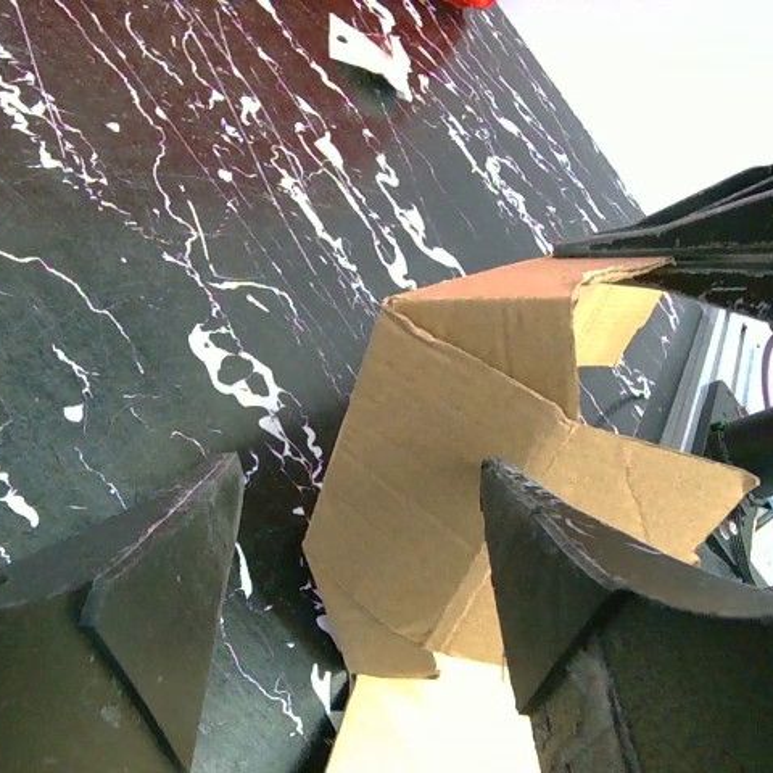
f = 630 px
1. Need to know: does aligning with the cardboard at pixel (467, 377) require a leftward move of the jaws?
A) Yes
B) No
B
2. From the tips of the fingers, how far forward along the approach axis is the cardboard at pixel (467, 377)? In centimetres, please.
1.7 cm.
